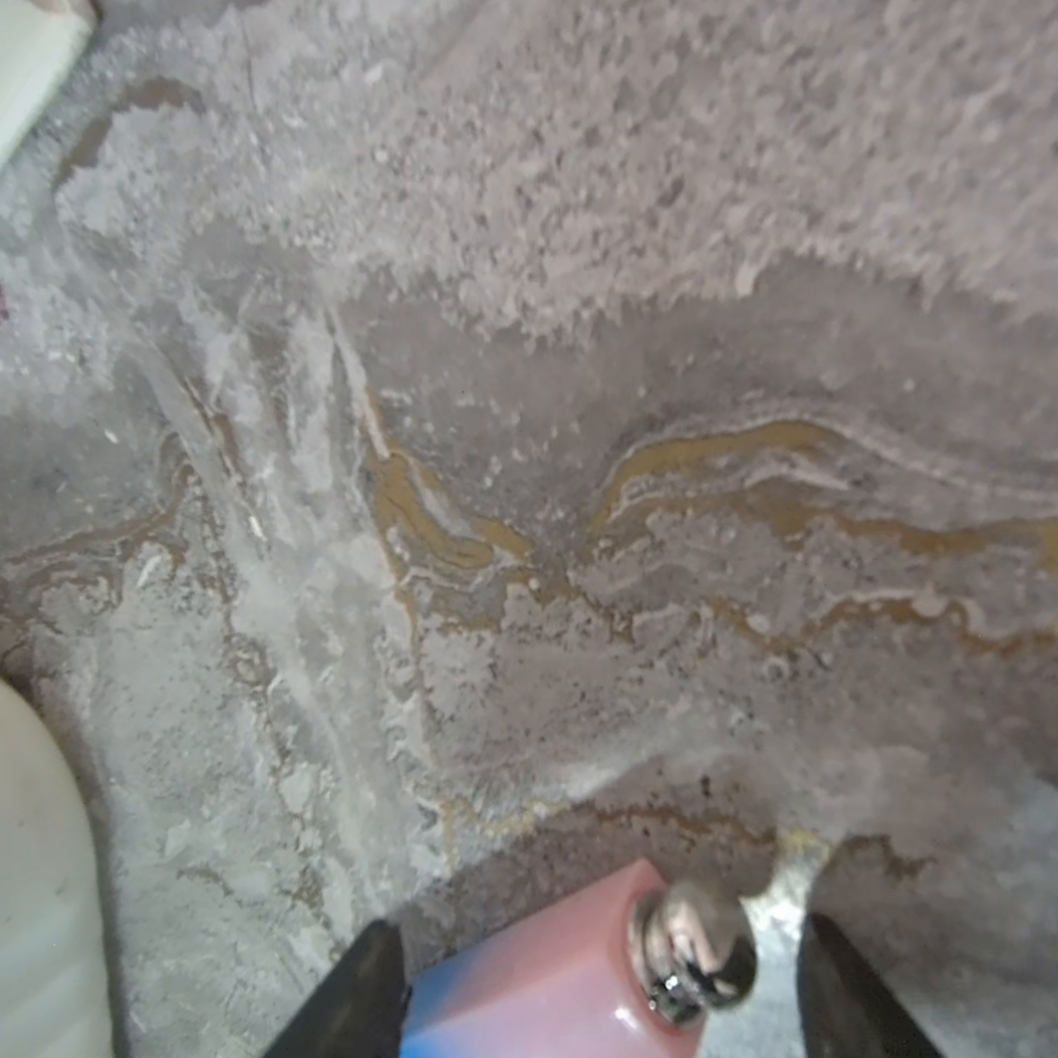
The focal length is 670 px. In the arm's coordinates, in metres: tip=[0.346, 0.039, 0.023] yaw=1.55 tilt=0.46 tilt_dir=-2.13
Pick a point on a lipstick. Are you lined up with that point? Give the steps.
Lipstick: at (563, 1003)
Where the gripper would land: (608, 958)
Offset right in the picture ≈ -0.003 m
Offset up in the picture ≈ -0.002 m
Picture right, in the arm's axes = (cos(yaw), sin(yaw)) = (cos(1.55), sin(1.55)) = (0.021, 1.000)
Picture up, in the arm's axes = (-sin(yaw), cos(yaw)) = (-1.000, 0.021)
Move = offset right · picture right + offset up · picture up = -0.003 · (0.021, 1.000) + (-0.002) · (-1.000, 0.021) = (0.002, -0.003) m
Goal = tip + move = (0.346, 0.039) + (0.002, -0.003) = (0.348, 0.036) m
Distance to move = √(0.002² + (-0.003)²) = 0.004 m
Lined up (within 0.02 m)? 0.004 < 0.02, so yes
